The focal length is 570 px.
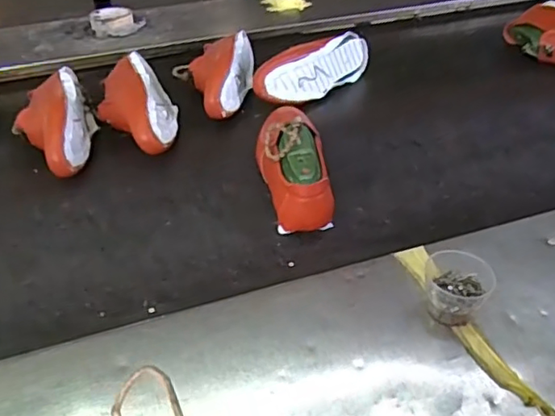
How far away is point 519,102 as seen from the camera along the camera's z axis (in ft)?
3.255

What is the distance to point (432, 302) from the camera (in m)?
0.556

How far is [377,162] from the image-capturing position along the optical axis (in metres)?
0.846

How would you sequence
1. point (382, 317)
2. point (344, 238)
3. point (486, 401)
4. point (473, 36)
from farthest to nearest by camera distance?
point (473, 36) > point (344, 238) > point (382, 317) > point (486, 401)

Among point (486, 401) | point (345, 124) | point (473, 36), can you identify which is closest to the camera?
point (486, 401)

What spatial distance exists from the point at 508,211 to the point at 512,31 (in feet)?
1.967

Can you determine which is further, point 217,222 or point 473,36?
point 473,36

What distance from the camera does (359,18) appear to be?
1.269 meters

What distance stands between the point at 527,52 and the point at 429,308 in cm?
76.4

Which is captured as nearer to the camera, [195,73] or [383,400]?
[383,400]

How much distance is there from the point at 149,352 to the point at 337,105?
1.988 ft

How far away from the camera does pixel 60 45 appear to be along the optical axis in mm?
1131

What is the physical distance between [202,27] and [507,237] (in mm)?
833

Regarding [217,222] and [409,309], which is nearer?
[409,309]

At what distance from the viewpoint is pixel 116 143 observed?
2.946ft

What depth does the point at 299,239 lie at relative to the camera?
2.344 ft

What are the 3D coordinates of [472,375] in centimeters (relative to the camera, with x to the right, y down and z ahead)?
(17.3, 14.8, 50.9)

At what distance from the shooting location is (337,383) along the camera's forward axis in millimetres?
508

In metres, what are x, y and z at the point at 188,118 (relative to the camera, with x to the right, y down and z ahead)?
(-0.147, -0.147, 0.947)

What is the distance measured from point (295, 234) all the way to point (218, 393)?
0.265 m

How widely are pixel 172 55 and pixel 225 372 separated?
2.498ft

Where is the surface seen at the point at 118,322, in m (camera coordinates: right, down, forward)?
(-0.170, 0.122, 0.614)

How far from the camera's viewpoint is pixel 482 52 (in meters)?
1.182
